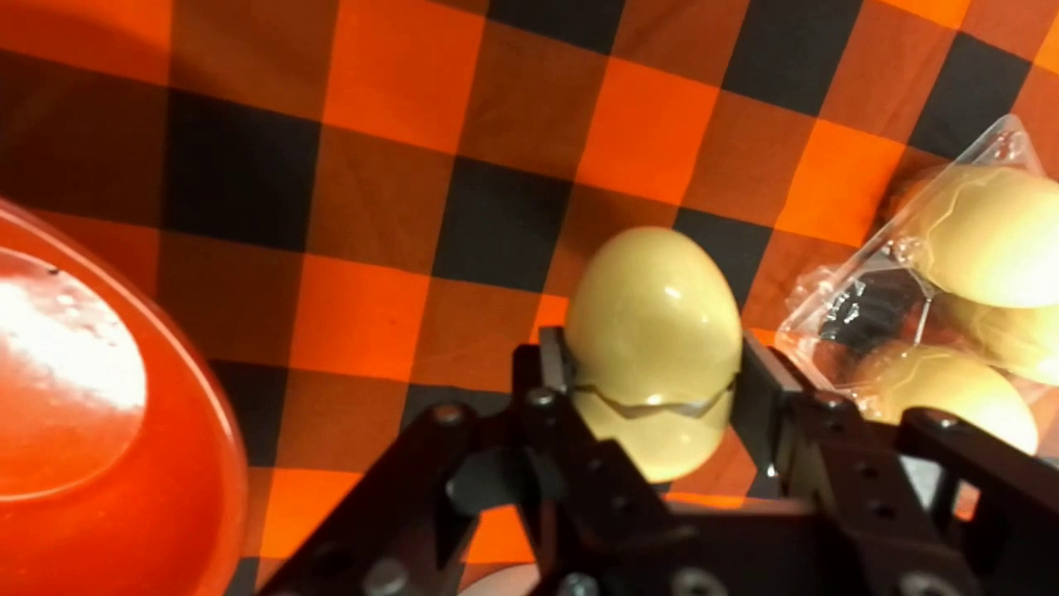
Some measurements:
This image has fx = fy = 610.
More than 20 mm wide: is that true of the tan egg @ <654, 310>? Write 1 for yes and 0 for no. 1
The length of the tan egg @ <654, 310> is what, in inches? Maybe 2.6 in.
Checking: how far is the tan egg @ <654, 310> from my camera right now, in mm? The tan egg @ <654, 310> sits about 146 mm away.
